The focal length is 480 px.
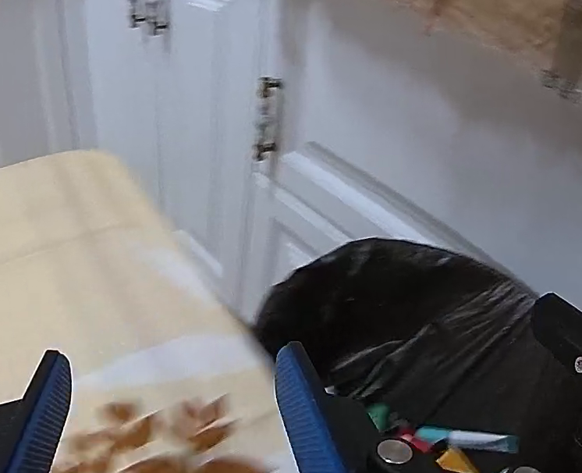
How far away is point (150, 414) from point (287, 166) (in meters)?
0.50

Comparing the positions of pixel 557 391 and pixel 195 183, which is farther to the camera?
pixel 195 183

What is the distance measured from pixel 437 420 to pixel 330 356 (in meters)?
0.11

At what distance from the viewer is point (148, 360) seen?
184mm

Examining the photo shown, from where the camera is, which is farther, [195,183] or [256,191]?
[195,183]

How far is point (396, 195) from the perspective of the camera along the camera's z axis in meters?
0.53

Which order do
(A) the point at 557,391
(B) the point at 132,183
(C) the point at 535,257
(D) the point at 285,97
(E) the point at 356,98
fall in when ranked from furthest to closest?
(D) the point at 285,97 > (E) the point at 356,98 > (C) the point at 535,257 > (A) the point at 557,391 > (B) the point at 132,183

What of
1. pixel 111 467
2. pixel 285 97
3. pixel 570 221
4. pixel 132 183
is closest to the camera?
pixel 111 467

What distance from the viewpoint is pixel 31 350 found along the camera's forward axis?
0.577 feet

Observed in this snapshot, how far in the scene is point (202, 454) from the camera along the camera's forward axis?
157mm

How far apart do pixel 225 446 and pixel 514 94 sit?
0.37 metres

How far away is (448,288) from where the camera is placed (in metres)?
0.39

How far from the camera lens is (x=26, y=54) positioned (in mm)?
862

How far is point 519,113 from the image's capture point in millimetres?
381

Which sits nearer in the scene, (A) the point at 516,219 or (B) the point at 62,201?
(B) the point at 62,201

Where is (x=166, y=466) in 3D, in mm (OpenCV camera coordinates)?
(-40, 81, 151)

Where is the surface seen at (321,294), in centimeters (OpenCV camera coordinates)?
(2.3, 4.4, 36.3)

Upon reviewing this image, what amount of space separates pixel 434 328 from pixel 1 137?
3.227 feet

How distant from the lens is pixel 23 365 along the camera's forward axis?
170 mm

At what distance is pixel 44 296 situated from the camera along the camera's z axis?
0.652 ft

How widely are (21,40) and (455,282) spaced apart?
0.94 metres

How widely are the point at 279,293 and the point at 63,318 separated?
6.42 inches

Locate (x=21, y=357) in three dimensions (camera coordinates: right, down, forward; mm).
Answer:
(-110, 52, 172)
